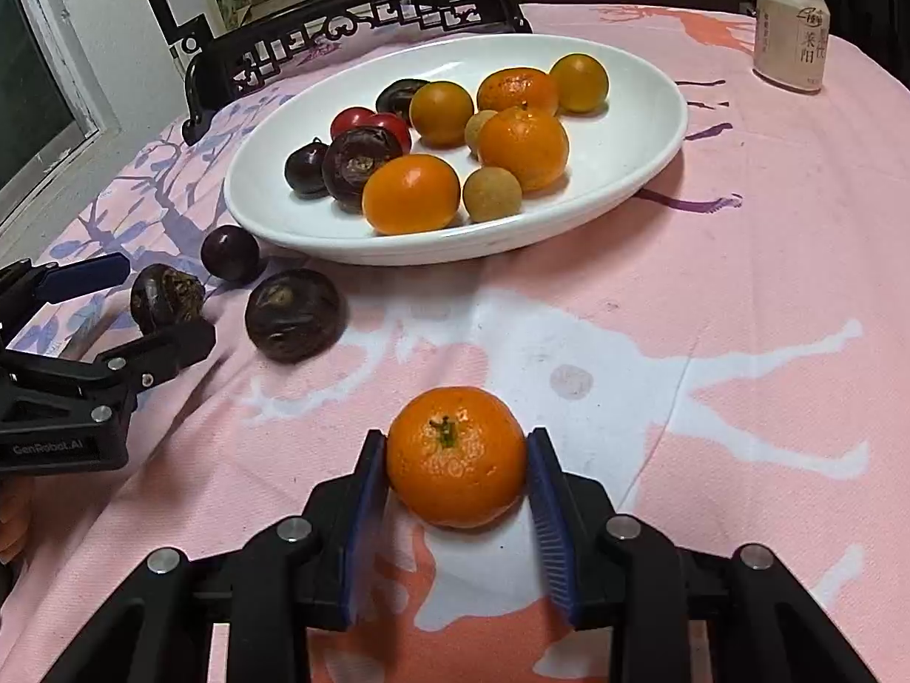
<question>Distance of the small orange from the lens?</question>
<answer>0.106 meters</answer>
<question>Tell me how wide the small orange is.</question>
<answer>0.035 meters</answer>
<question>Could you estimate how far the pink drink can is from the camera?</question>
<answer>0.222 meters</answer>
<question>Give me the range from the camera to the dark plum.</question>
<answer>0.200 meters</answer>
